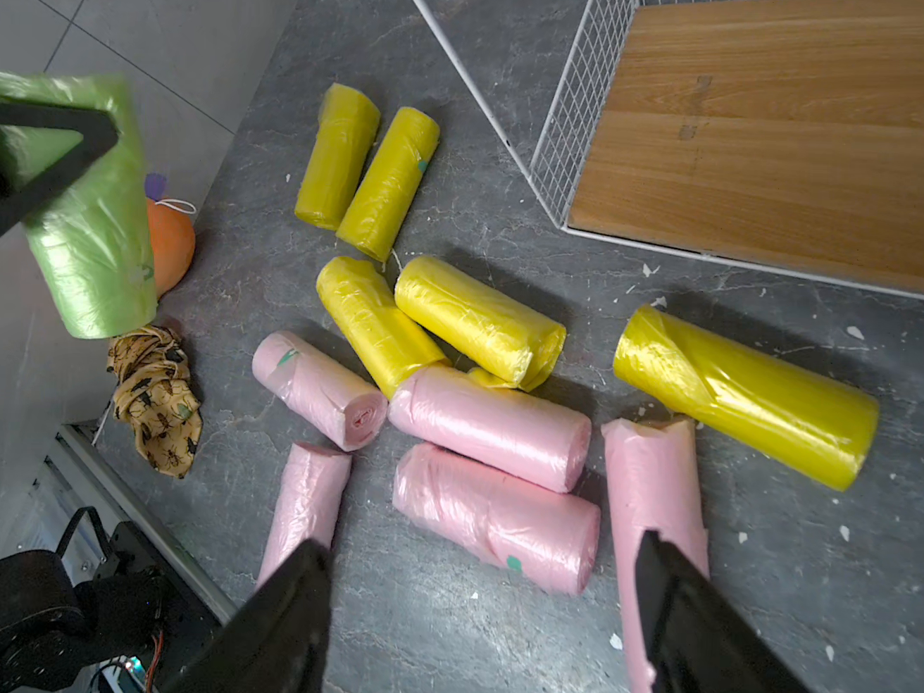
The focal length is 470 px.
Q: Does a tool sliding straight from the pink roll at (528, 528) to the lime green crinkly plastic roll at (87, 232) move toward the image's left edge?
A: Yes
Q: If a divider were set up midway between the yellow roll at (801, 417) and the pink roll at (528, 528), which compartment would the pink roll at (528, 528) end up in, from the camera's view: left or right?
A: Left
